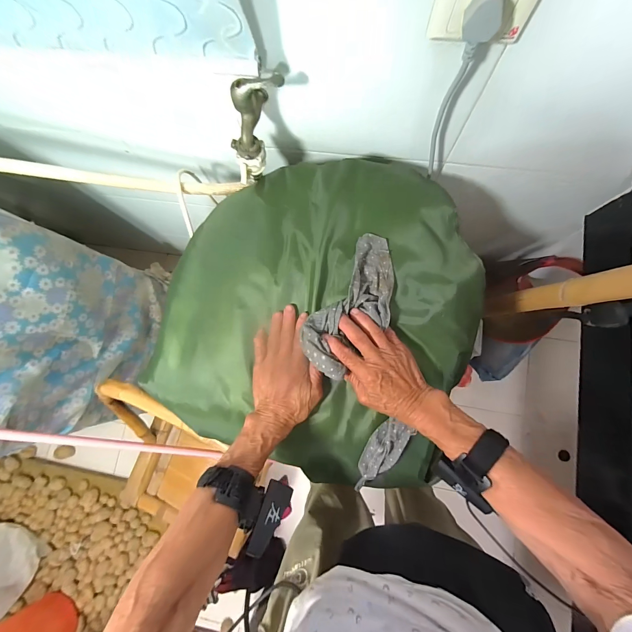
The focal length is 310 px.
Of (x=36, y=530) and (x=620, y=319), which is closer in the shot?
(x=620, y=319)

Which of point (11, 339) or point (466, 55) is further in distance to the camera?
point (11, 339)

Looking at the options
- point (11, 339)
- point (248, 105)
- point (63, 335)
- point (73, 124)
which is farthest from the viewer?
point (73, 124)

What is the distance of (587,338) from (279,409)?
1.802ft

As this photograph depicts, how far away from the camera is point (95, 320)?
77.7 cm

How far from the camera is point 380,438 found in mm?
411

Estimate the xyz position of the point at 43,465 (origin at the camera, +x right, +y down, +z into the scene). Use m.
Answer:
(-1.049, 0.573, 1.173)

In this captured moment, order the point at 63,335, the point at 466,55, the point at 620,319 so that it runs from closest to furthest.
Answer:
the point at 466,55, the point at 620,319, the point at 63,335

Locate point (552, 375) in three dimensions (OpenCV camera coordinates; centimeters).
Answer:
(86.7, 21.8, 111.7)

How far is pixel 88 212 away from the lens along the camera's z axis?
1.383 meters

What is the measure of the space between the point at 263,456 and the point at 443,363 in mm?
261

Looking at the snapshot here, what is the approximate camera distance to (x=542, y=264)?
795 mm

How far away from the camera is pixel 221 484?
0.309 metres

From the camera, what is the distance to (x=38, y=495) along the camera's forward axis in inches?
44.44

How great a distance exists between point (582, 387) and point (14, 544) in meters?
1.752

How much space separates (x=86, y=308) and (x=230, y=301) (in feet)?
1.763

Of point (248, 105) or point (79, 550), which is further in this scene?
point (79, 550)

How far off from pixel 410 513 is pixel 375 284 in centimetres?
45.7

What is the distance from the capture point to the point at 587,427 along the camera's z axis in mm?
514

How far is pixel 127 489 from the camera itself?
894 mm

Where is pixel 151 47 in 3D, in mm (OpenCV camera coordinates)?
(-177, -289, 329)

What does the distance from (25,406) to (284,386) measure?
65.1 cm

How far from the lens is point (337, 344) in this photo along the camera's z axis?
1.263 feet
